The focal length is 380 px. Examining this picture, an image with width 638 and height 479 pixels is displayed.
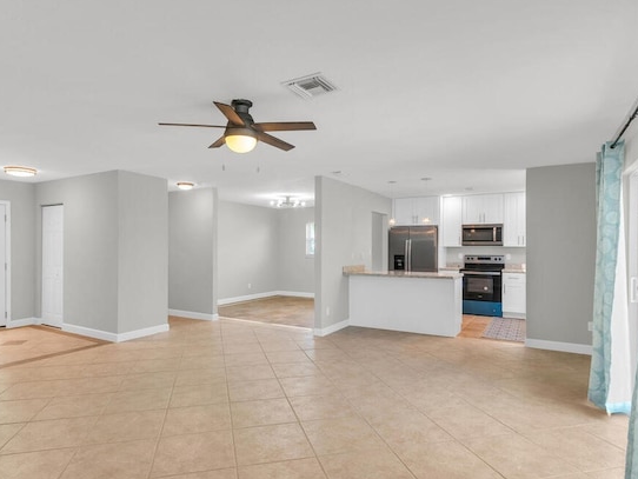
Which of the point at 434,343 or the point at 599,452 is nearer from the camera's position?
the point at 599,452

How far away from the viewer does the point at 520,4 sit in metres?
1.92

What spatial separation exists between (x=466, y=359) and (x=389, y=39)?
4029 millimetres

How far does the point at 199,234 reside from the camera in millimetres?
7596

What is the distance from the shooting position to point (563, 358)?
5.00 m

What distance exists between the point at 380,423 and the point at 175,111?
121 inches

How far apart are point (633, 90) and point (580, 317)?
3.39 meters

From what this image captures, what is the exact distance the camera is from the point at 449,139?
164 inches

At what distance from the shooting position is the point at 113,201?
568cm

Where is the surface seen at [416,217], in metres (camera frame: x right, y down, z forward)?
(2.13, -0.48, 8.56)

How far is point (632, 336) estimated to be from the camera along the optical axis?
3.71 m

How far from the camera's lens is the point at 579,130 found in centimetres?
387

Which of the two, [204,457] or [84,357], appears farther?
[84,357]

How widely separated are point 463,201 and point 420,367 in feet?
15.7

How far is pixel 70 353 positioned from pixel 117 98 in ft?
12.3

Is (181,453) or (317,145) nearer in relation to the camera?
(181,453)

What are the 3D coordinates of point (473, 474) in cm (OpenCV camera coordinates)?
(96, 147, 236)

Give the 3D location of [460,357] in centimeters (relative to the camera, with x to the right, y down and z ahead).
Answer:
(183, 153, 496)

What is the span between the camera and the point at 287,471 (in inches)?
93.0

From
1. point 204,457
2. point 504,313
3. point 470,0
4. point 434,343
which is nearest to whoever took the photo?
point 470,0

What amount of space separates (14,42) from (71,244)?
4.80 meters

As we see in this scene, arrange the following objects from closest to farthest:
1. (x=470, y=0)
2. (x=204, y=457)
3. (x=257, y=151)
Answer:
(x=470, y=0)
(x=204, y=457)
(x=257, y=151)

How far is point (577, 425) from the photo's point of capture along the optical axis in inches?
121
